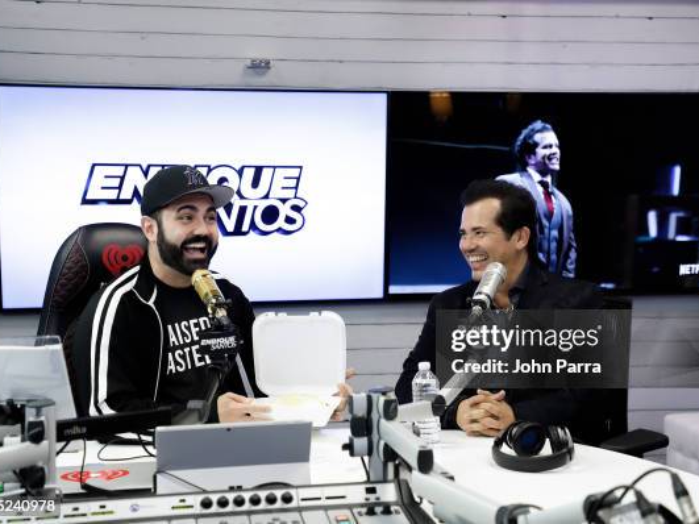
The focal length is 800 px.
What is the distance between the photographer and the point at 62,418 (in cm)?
183

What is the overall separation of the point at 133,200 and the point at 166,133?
0.38 m

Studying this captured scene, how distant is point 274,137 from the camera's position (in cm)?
419

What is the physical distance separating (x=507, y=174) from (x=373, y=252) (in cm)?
85

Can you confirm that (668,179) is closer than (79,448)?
No

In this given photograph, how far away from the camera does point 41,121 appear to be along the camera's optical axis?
4000 millimetres

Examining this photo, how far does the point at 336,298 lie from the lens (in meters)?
4.33

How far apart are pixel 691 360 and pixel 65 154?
369 centimetres

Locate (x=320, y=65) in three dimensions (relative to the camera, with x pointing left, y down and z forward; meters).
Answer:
(0.15, -1.05, 4.28)

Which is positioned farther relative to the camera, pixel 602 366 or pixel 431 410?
pixel 602 366

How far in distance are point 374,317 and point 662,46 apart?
224 cm

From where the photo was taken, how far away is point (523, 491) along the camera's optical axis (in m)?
1.99

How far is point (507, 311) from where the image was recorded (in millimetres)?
3021

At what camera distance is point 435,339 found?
10.1 ft

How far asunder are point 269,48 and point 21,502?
3.08 meters

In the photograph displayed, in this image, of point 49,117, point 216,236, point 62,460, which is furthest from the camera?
point 49,117

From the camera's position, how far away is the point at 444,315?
10.1 ft

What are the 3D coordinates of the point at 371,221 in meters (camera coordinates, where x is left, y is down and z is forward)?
(-0.12, -0.22, 4.30)

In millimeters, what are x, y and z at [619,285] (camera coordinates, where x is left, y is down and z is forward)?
(-1498, 128, 4416)

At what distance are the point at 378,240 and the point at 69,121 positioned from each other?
1688 millimetres

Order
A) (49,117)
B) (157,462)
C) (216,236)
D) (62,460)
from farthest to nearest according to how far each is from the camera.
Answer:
1. (49,117)
2. (216,236)
3. (62,460)
4. (157,462)

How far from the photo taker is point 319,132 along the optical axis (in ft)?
13.8
